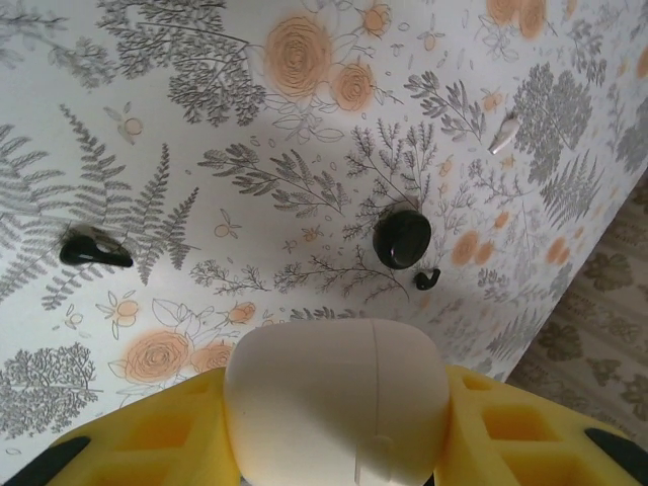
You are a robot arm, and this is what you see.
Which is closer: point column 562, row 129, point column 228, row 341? Point column 228, row 341
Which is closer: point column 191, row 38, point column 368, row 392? Point column 368, row 392
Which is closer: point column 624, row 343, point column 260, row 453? Point column 260, row 453
